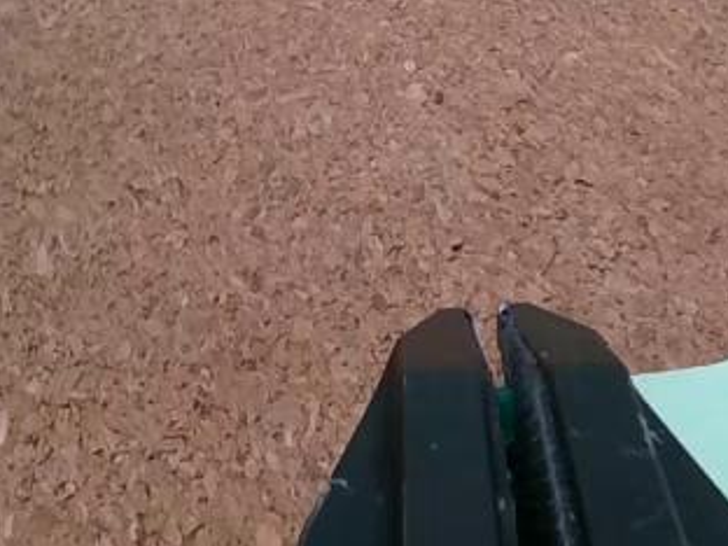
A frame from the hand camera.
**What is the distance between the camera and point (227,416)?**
10.7 centimetres.

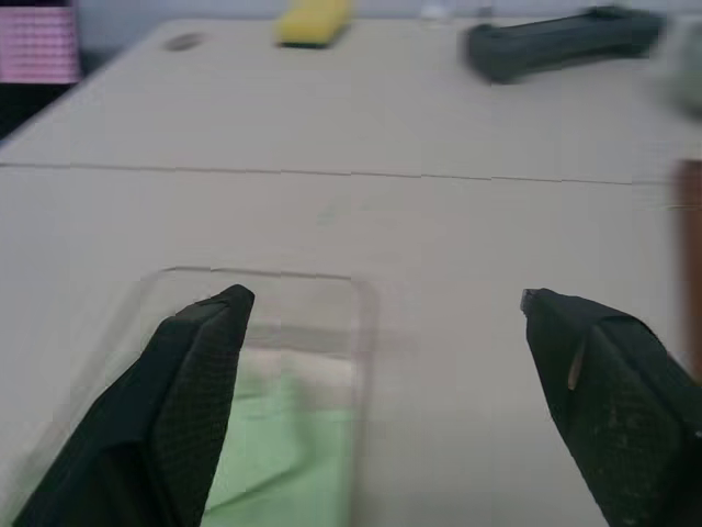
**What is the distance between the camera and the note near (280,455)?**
17.7 centimetres.

